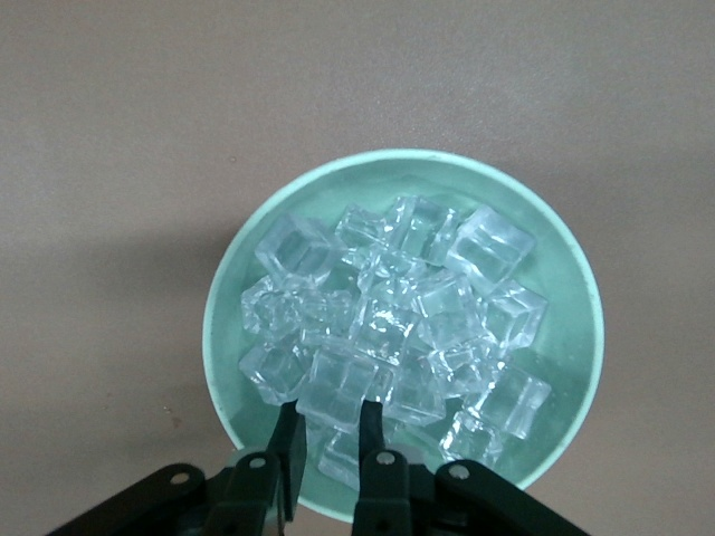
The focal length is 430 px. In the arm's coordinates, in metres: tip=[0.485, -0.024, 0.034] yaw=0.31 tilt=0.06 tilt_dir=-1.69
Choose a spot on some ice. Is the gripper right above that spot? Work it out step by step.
Ice: at (489, 246)
Going straight down, the gripper lands at: (331, 427)
Offset right in the image ~ 0.058 m
Offset up in the image ~ 0.069 m
Image right, in the arm's axes = (cos(yaw), sin(yaw)) = (cos(0.31), sin(0.31)) = (0.952, 0.305)
Image up, in the arm's axes = (-sin(yaw), cos(yaw)) = (-0.305, 0.952)
Move = offset right * image right + offset up * image up = 0.058 * (0.952, 0.305) + 0.069 * (-0.305, 0.952) = (0.034, 0.083) m
New position = tip + move = (0.485, -0.024) + (0.034, 0.083) = (0.519, 0.059) m
Length of the move = sqrt(0.034**2 + 0.083**2) = 0.090 m
Lined up (within 0.02 m)? 0.090 >= 0.02, so no
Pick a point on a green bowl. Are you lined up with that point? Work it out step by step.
Green bowl: at (564, 356)
Going straight down, the gripper lands at: (331, 427)
Offset right in the image ~ 0.084 m
Offset up in the image ~ 0.030 m
Image right, in the arm's axes = (cos(yaw), sin(yaw)) = (cos(0.31), sin(0.31)) = (0.952, 0.305)
Image up, in the arm's axes = (-sin(yaw), cos(yaw)) = (-0.305, 0.952)
Move = offset right * image right + offset up * image up = 0.084 * (0.952, 0.305) + 0.030 * (-0.305, 0.952) = (0.071, 0.054) m
New position = tip + move = (0.485, -0.024) + (0.071, 0.054) = (0.556, 0.030) m
Length of the move = sqrt(0.071**2 + 0.054**2) = 0.089 m
Lined up (within 0.02 m)? 0.089 >= 0.02, so no
